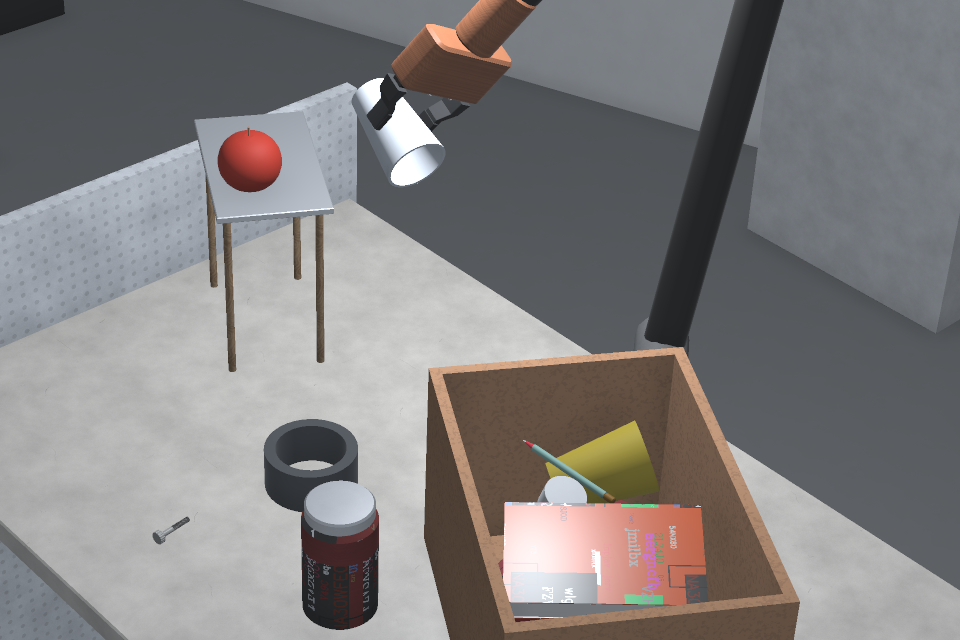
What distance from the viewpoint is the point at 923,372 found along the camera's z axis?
12.634ft

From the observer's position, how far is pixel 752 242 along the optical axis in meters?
4.20

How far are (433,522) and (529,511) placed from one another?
0.526 ft

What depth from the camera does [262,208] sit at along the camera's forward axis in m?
2.29

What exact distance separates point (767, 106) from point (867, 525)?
95.4cm

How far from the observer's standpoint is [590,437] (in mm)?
2136

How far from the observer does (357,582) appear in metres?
2.03

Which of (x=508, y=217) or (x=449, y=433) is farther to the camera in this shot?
(x=508, y=217)

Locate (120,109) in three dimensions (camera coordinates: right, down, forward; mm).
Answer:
(-781, -457, 4542)

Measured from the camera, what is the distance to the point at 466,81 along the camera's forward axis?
2118 mm

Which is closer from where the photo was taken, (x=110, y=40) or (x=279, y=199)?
(x=279, y=199)

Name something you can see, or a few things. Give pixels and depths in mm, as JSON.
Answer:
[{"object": "book", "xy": [601, 557], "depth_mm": 1937}]

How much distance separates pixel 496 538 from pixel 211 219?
0.58 m

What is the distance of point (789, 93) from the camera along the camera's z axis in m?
4.00

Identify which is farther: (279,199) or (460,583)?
(279,199)

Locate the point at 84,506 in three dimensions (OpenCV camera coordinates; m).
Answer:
(-0.418, 0.197, 2.208)

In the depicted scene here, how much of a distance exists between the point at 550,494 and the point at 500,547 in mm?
184

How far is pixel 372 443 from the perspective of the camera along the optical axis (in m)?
2.31
